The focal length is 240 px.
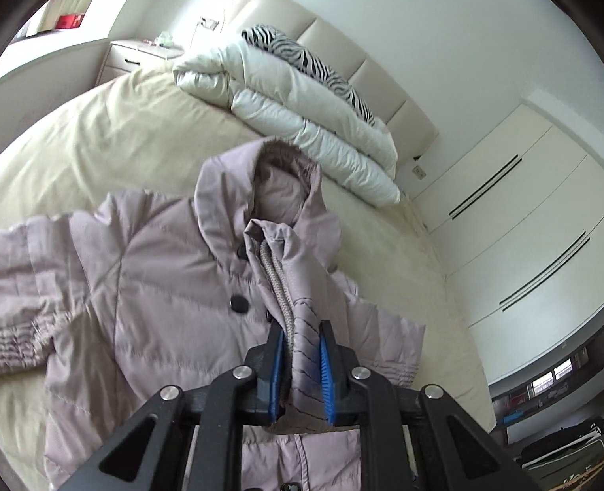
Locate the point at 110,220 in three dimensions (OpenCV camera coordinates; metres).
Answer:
(-0.215, -0.032, 0.210)

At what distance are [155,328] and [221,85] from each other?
0.722 metres

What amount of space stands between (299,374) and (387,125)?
1835mm

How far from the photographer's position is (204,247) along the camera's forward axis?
28.9cm

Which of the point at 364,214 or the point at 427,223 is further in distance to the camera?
the point at 427,223

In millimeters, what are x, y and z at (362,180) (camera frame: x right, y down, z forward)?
(220, -240, 848)

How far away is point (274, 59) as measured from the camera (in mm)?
588

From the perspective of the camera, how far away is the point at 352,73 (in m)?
1.273

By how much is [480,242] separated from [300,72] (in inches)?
70.59

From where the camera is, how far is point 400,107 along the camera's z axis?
145.9 cm

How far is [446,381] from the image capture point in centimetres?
52.5

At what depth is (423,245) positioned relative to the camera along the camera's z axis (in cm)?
116.4

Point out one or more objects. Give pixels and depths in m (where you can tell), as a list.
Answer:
- mauve jacket (153, 274): 0.220 m
- bed (101, 127)

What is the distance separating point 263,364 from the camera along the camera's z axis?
7.9cm

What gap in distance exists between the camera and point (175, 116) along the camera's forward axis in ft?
1.538

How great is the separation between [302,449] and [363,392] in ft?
0.738

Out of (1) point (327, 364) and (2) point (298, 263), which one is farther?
(2) point (298, 263)

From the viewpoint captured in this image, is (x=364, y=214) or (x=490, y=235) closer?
(x=364, y=214)
